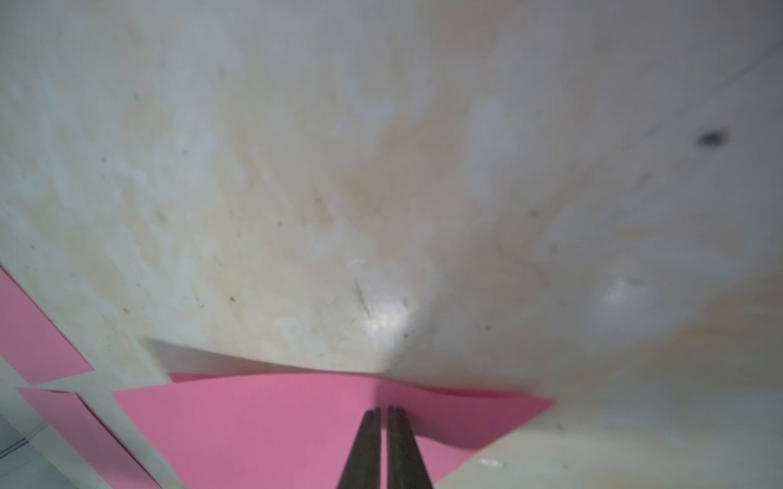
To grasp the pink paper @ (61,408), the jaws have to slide left.
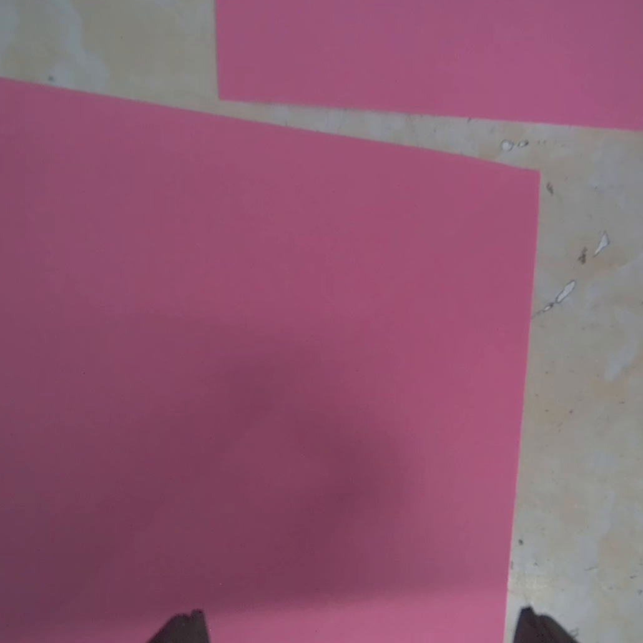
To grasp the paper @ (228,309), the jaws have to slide left.
